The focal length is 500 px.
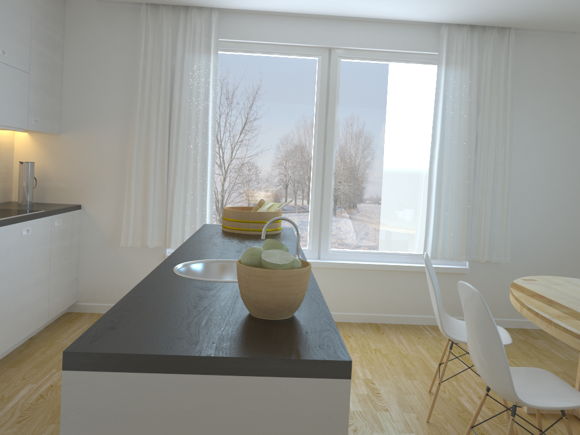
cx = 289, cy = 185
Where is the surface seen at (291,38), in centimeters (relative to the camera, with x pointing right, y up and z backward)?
(1, 131, -443)

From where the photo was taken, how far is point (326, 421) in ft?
3.49

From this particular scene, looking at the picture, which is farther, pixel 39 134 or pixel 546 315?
pixel 39 134

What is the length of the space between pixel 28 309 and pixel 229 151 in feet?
6.62

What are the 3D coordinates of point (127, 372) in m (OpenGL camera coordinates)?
(-0.34, -0.39, -1.04)

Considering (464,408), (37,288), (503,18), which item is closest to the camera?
(464,408)

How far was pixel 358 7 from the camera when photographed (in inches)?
162

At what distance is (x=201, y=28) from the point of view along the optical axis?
14.2ft

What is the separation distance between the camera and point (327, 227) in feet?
15.0

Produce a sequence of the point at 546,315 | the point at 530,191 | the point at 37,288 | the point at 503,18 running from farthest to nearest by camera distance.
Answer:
the point at 530,191 → the point at 503,18 → the point at 37,288 → the point at 546,315

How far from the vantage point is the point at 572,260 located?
4.62 m

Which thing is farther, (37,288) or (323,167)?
(323,167)

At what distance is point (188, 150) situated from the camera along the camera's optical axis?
4325 millimetres

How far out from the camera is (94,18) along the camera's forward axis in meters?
4.34

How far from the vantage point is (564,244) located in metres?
4.62

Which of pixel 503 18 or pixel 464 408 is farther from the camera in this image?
pixel 503 18

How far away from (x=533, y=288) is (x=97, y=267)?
3458 mm

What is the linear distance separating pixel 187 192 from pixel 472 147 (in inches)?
99.8

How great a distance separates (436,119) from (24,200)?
360 centimetres

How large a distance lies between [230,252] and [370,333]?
2.35 m

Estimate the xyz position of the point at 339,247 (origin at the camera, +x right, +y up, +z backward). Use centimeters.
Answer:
(46, -56, -461)

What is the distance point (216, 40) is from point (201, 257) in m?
2.75

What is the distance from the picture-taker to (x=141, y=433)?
41.1 inches
